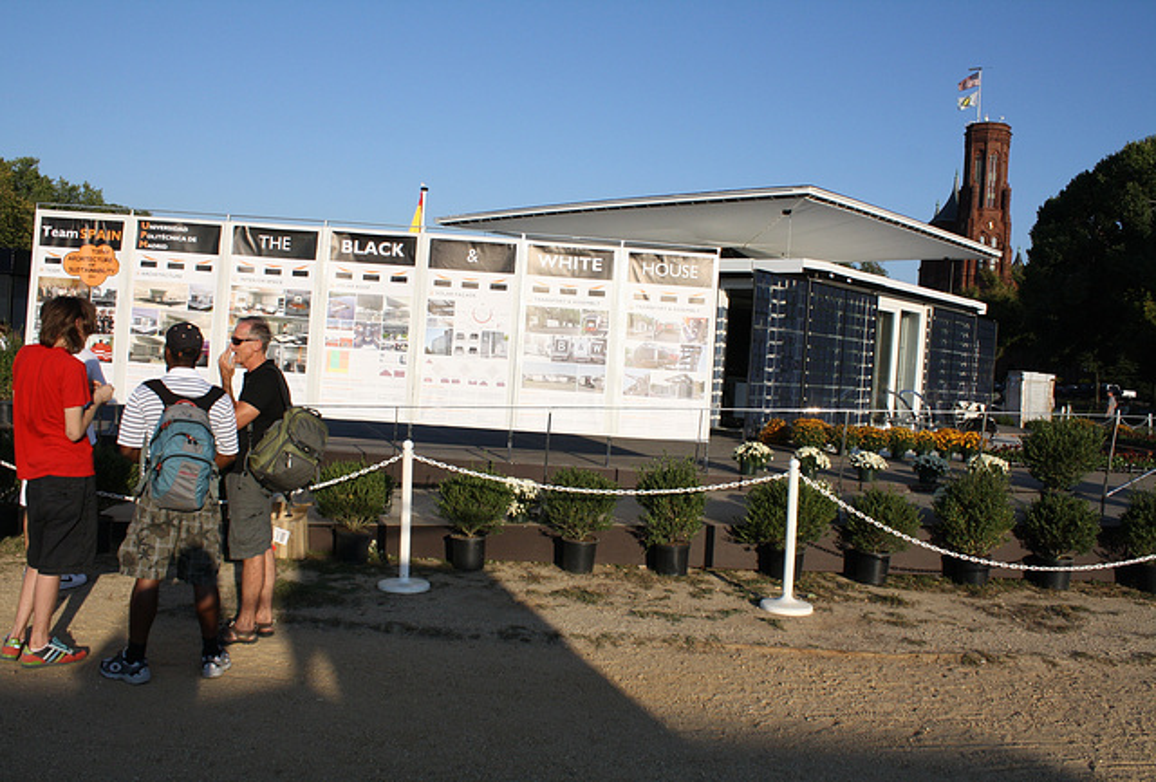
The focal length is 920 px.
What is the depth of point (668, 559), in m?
8.102
